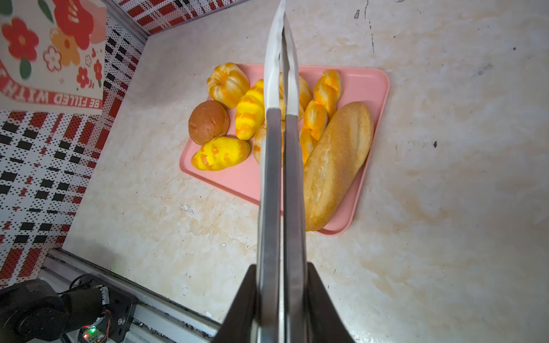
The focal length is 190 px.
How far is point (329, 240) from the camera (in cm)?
28.1
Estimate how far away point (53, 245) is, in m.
0.56
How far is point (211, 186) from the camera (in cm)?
39.6
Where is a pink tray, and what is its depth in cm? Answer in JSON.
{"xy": [364, 81], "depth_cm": 33.0}
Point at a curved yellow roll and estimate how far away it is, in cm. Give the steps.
Position in the image: (224, 151)
Endpoints: (191, 162), (248, 143)
Size in pixels = sqrt((248 - 191)**2 + (162 - 143)**2) = 60 px
True size ~ 12.3 cm
Depth = focal length * true size / size in pixels = 190 * 12.3 / 60 = 39.0 cm
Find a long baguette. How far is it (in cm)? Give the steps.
Position in the image: (340, 153)
Endpoints: (311, 153), (354, 177)
Size in pixels = sqrt((354 - 311)**2 + (177 - 153)**2) = 49 px
True size ~ 6.5 cm
Depth = focal length * true size / size in pixels = 190 * 6.5 / 49 = 25.2 cm
